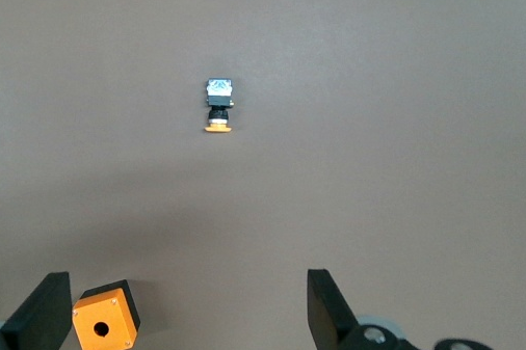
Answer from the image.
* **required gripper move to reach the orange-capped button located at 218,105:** 0.8 in right; 1.9 in up; 17.0 in forward
